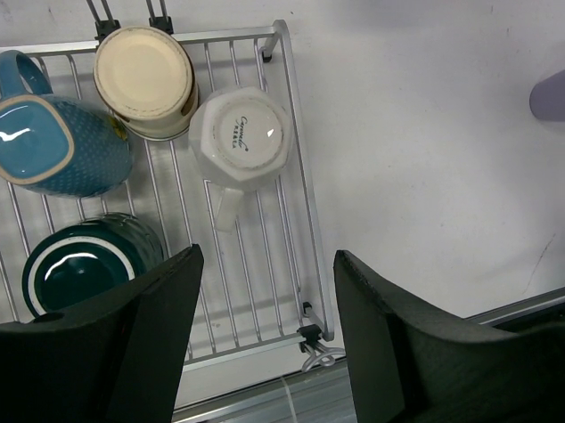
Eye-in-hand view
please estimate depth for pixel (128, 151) 300 millimetres
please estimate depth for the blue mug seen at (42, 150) 210 millimetres
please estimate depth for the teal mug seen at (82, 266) 240 millimetres
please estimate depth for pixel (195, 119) 236 millimetres
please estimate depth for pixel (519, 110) 470 millimetres
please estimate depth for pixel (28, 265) 236 millimetres
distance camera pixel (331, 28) 400 millimetres
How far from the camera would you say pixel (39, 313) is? 236 millimetres
